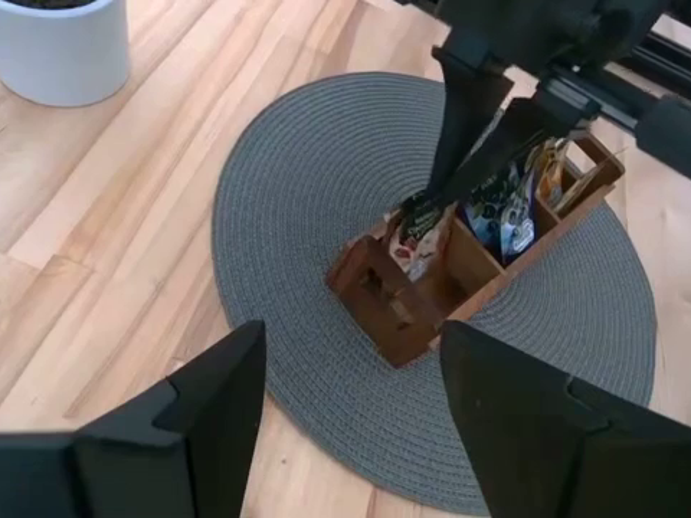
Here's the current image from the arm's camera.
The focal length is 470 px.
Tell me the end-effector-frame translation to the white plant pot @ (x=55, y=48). Left: 6.8 inches / up: 3.3 inches / forward: 8.7 inches.
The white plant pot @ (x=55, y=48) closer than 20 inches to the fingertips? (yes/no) Yes.
